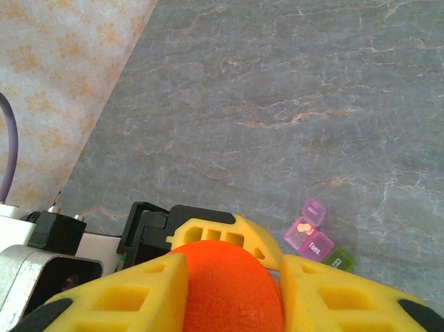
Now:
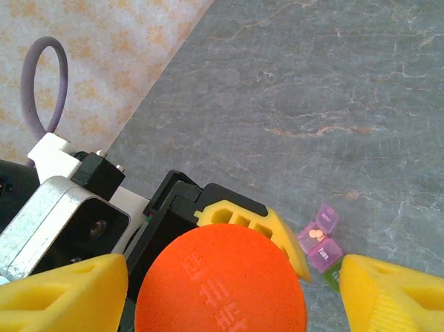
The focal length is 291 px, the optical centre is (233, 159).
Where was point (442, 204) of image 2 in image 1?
[426, 181]
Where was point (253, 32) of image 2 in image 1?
[211, 20]
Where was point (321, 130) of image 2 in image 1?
[295, 118]
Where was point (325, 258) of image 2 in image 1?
[317, 252]
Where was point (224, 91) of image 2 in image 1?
[189, 87]
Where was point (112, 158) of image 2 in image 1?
[81, 173]
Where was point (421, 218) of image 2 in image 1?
[407, 197]
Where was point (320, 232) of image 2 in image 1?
[308, 225]
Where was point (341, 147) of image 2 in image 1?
[319, 134]
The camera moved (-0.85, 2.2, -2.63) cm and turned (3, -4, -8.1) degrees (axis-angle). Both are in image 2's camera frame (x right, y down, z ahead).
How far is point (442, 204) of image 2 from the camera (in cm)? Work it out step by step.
In image 1: (426, 181)
Lens distortion: small
Corrected for the turn = (426, 181) rotated by (-3, 4, 8.1) degrees = (452, 228)
Disparity in y = 228 - 204 = 24 px
Pixels from centre = 228 - 159 = 69 px
Depth = (focal length * move down - pixels from centre * move ahead) / disparity = (291 * 2.2 - 69 * (-2.63)) / 24 = (640.2 - (-181.47)) / 24 = 821.67 / 24 = 34.2 cm
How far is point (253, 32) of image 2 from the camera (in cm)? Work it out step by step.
In image 1: (211, 20)
Lens distortion: small
Corrected for the turn = (211, 20) rotated by (-3, 4, 8.1) degrees = (250, 38)
Disparity in y = 38 - 32 = 6 px, too small to triangulate
Estimated depth ~ 62.0 cm
